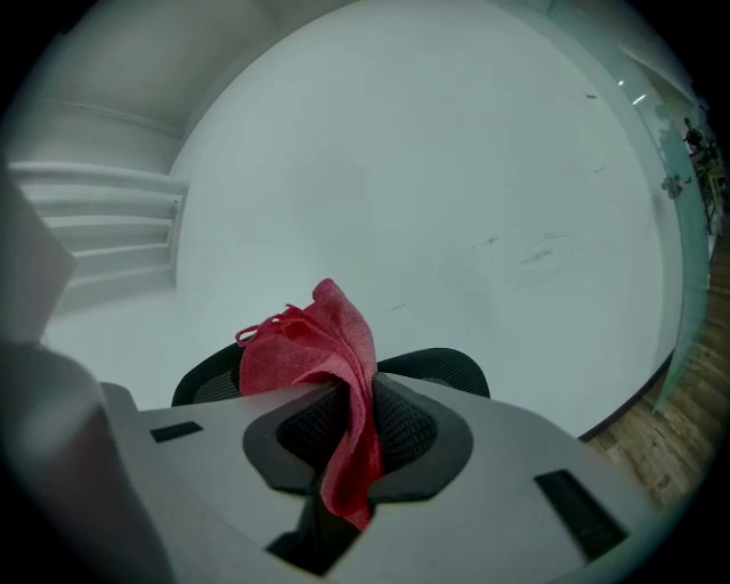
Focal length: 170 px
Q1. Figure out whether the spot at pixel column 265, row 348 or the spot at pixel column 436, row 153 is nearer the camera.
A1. The spot at pixel column 265, row 348

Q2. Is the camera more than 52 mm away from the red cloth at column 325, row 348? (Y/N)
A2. Y

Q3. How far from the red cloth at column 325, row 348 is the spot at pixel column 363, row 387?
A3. 36 mm

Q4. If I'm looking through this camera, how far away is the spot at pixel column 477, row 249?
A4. 352 mm

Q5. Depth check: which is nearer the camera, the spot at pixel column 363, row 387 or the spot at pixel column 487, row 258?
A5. The spot at pixel column 363, row 387

